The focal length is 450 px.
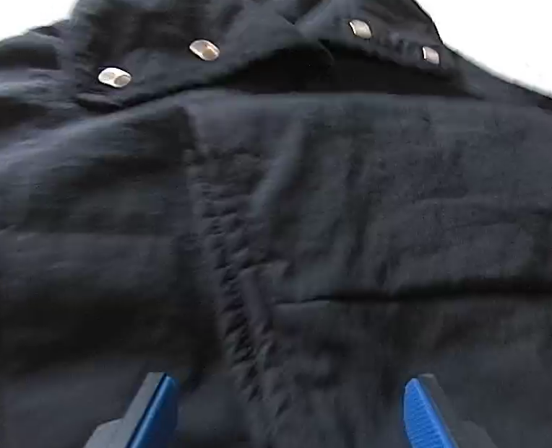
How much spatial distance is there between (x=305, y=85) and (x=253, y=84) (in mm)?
25

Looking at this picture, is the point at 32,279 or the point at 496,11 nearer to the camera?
the point at 32,279

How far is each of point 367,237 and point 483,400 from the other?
66 millimetres

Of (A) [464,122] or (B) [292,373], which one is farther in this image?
(A) [464,122]

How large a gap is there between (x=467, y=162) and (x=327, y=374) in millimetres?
114

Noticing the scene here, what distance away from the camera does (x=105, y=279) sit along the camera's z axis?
0.412 ft

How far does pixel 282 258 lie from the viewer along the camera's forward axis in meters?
0.138

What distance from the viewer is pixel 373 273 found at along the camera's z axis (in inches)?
5.42

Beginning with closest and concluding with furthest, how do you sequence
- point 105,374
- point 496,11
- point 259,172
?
point 105,374
point 259,172
point 496,11

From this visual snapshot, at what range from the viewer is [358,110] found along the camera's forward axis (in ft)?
0.607

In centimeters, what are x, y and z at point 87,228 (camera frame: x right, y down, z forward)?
(-6.2, 0.0, 13.7)

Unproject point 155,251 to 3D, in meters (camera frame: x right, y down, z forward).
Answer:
(-0.038, 0.008, 0.136)

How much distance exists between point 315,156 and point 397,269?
0.174ft

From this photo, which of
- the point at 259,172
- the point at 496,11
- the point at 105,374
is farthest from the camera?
the point at 496,11

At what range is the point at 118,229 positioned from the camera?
139 millimetres

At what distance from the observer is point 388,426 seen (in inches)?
4.40

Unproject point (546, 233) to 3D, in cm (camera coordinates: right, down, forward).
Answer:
(11.4, 0.1, 16.4)

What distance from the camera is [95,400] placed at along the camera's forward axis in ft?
0.362

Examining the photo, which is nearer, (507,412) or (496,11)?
(507,412)

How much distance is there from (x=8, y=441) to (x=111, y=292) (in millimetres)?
56

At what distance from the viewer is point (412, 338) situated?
130mm

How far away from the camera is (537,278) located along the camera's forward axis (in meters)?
0.148
